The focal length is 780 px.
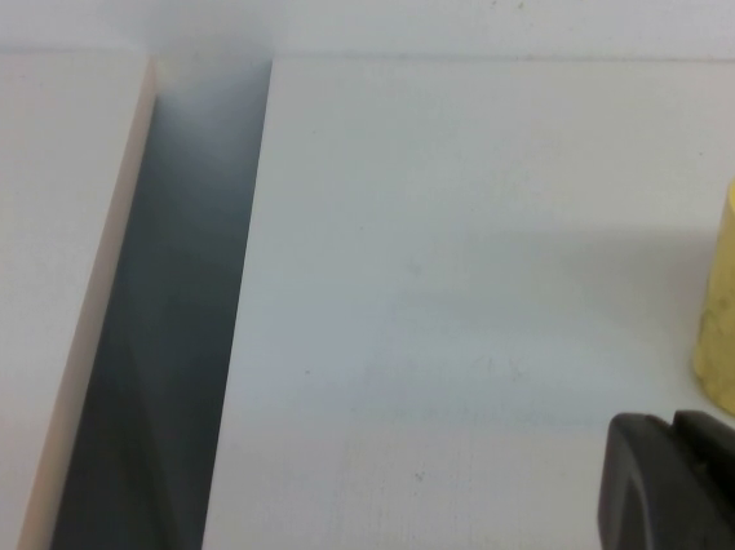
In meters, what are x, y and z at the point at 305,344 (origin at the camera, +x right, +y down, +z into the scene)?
(-0.027, 0.031, 0.345)

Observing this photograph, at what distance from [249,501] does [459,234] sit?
18.6 cm

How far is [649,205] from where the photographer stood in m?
0.429

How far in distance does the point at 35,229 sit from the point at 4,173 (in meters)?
0.062

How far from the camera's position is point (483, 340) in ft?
1.146

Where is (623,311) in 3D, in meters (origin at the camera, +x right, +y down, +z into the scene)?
(0.119, 0.017, 0.365)

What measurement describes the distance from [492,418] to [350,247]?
0.125 metres

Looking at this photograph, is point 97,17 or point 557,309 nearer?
point 557,309

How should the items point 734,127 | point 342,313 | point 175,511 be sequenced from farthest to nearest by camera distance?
point 175,511 → point 734,127 → point 342,313

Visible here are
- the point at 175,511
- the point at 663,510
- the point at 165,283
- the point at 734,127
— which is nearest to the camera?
the point at 663,510

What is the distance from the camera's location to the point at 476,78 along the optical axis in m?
0.548

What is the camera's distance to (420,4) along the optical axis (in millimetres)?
546

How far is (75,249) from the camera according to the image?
396 mm

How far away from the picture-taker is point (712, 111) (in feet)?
1.693

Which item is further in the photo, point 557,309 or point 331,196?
point 331,196

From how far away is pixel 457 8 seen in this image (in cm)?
54.8

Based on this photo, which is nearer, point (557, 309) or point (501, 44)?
point (557, 309)

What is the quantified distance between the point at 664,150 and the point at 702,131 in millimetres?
39

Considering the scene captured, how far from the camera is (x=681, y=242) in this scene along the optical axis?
40.6 centimetres

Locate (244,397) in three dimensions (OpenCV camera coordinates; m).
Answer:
(-0.050, 0.050, 0.320)

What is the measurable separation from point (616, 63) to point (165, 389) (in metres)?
0.500

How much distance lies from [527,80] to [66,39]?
32.8 centimetres

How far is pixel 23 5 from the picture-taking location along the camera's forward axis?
0.543 metres
